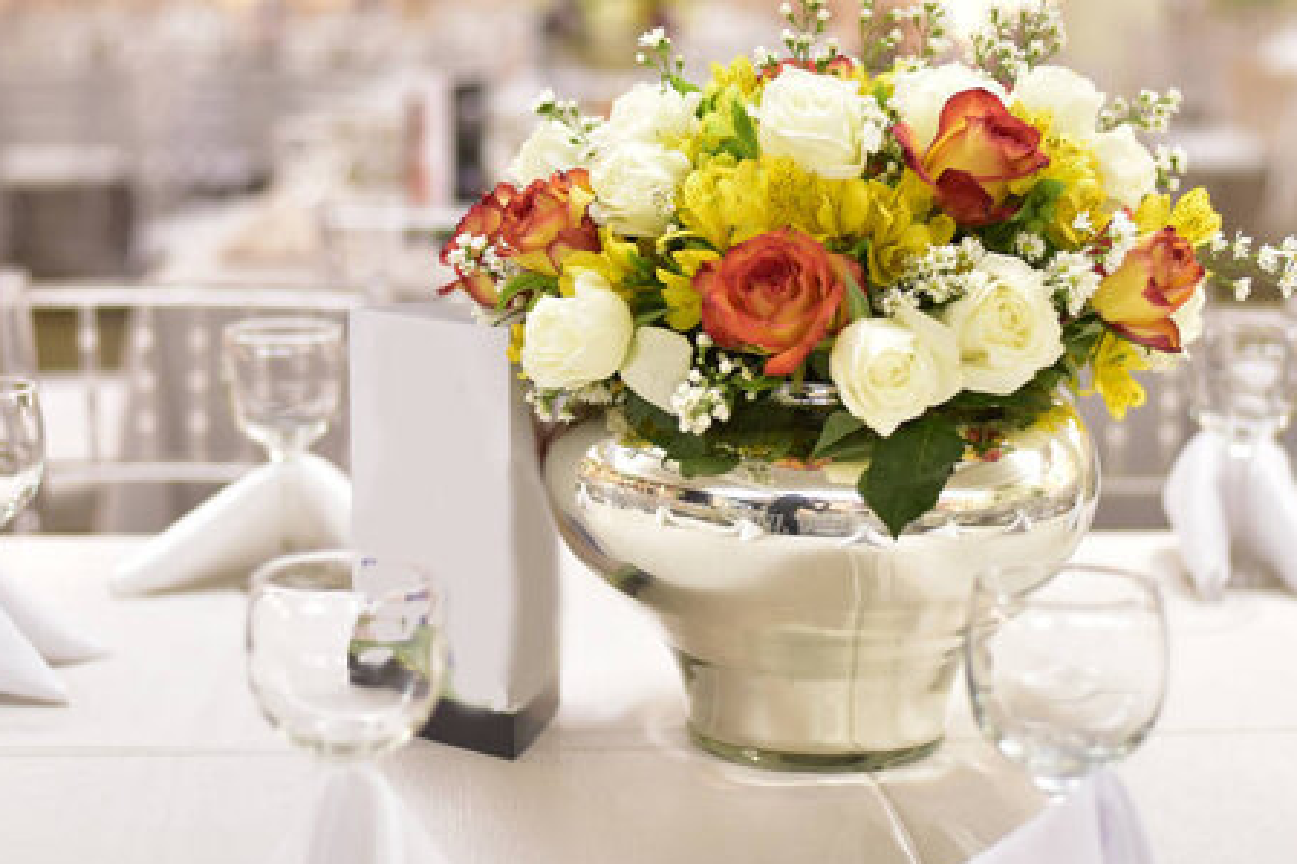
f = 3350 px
Q: Is the width of the wine glass located at (1064, 666) above 0.039 metres? Yes or no?
A: Yes.
Q: Any idea how wide the table number card located at (460, 512) is? (in metres) Answer in a sentence.
A: From the image, the width of the table number card located at (460, 512) is estimated at 0.09 metres.
Q: What depth would a depth sensor at the camera report for the wine glass located at (1064, 666)? (in metres) Answer in a sentence.
A: Looking through the camera, the wine glass located at (1064, 666) is about 1.28 metres away.
Q: Depth comparison between the reflective silver bowl vase located at (816, 585) and the folded white napkin located at (244, 527): which is farther? Answer in a sentence.
A: Of the reflective silver bowl vase located at (816, 585) and the folded white napkin located at (244, 527), the one sitting further away is the folded white napkin.
